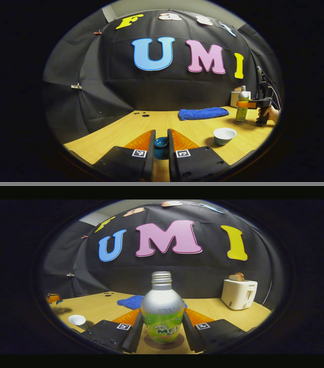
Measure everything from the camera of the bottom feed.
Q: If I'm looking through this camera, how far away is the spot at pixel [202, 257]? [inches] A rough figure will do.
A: I'd estimate 15 inches.
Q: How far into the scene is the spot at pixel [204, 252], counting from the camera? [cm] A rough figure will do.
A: 37 centimeters or so.
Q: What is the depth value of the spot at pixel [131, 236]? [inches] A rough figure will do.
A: Somewhere near 17 inches.
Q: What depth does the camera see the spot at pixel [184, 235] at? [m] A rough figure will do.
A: Depth: 0.37 meters.
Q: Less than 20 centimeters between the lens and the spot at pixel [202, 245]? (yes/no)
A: No
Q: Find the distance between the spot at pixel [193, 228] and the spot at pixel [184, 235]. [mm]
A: Around 83 millimeters.
